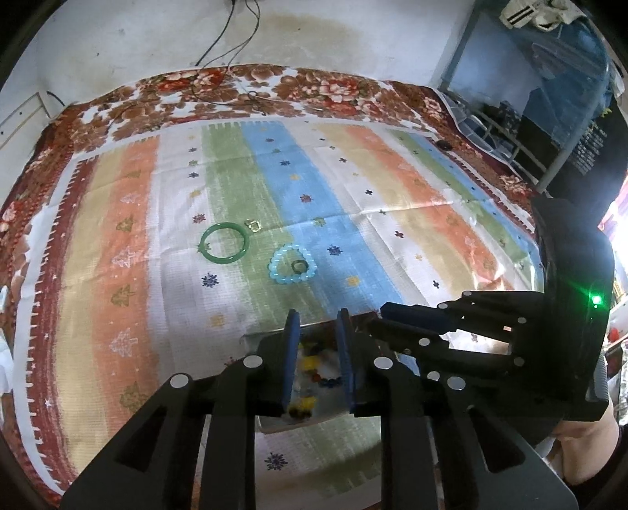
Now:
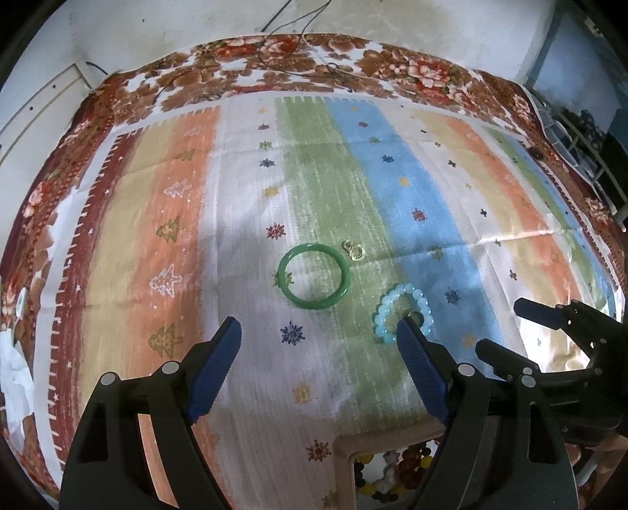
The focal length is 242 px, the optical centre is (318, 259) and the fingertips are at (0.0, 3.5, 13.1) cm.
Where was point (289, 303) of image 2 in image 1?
[207, 262]
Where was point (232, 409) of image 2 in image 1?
[168, 336]
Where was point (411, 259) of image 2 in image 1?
[297, 227]
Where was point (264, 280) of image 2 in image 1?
[191, 249]
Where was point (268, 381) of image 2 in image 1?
[193, 313]
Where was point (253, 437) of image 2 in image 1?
[182, 354]
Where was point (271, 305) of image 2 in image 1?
[195, 264]
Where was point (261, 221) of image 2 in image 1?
[189, 213]
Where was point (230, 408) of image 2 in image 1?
[166, 335]
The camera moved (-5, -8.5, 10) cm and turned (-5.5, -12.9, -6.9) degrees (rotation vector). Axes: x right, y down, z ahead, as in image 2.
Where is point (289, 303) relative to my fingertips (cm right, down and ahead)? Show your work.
Same point in image 1: (207, 262)
Lens distortion: small
Without the rotation = (207, 262) rotated by (5.5, 12.9, 6.9) degrees = (269, 230)
Shift in y = 230 − 303 = -73 px
Pixels from centre = 230 − 259 = -29 px
Depth = (focal length × move down − pixels from centre × move ahead) ÷ shift = (242 × (-8.5) − (-29) × 10) ÷ (-73) = (-2057 − (-290)) ÷ (-73) = -1767 ÷ (-73) = 24.2 cm
Right of the camera ≈ -3.0 cm
Down from the camera ≈ 4.6 cm
Offset = (right, down, depth) − fingertips = (-3.0, 4.6, 24.2) − (0.0, 3.5, 13.1) = (-3.0, 1.1, 11.1) cm
Between the fingers? no
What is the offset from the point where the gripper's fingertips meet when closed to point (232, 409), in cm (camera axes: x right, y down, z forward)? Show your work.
Same point in image 1: (168, 336)
Lens distortion: too large to triangulate
Depth ≈ 17.3 cm
Right of the camera ≈ -7.6 cm
Down from the camera ≈ 13.3 cm
Offset = (right, down, depth) − fingertips = (-7.6, 13.3, 17.3) − (0.0, 3.5, 13.1) = (-7.6, 9.8, 4.2) cm
Between the fingers? no
